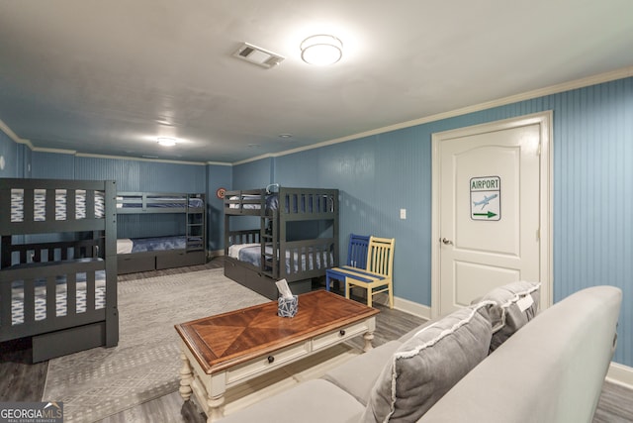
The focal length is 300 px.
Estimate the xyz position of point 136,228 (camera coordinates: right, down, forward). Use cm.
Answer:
(-396, 37, 657)

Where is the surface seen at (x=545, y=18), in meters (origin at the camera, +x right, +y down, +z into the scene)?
(1.25, -1.05, 1.62)

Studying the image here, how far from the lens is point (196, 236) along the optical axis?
6254 millimetres

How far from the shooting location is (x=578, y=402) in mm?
1148

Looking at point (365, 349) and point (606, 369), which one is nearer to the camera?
point (606, 369)

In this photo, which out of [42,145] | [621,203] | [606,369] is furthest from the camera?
[42,145]

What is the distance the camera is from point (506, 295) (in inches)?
54.4

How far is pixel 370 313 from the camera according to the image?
7.59 feet

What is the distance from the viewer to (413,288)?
3.65 m

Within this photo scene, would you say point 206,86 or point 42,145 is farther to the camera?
point 42,145

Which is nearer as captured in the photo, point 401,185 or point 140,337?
point 140,337

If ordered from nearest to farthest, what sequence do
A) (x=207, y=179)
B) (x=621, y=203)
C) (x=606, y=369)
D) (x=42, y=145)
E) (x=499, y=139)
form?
1. (x=606, y=369)
2. (x=621, y=203)
3. (x=499, y=139)
4. (x=42, y=145)
5. (x=207, y=179)

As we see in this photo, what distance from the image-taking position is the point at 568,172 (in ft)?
8.18

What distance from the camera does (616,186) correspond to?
2.27m

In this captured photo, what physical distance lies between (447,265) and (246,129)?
3086mm

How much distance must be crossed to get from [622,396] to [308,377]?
7.34ft

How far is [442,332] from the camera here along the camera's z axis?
3.20ft

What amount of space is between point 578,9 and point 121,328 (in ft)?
14.6

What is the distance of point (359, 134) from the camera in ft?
14.1

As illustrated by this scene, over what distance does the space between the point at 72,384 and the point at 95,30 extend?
2.42 meters

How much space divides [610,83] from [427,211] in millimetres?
1824

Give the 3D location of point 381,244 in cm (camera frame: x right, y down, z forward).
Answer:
(86, 43, 396)

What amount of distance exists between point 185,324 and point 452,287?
271cm
